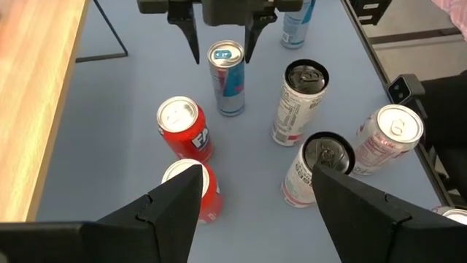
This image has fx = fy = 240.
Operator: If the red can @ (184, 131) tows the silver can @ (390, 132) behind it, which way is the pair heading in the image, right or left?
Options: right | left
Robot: left
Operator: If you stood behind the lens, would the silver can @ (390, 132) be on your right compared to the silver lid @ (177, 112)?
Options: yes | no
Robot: yes
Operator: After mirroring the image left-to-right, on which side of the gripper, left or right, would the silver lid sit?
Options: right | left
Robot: right
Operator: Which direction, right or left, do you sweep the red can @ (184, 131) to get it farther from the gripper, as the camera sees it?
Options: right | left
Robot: left
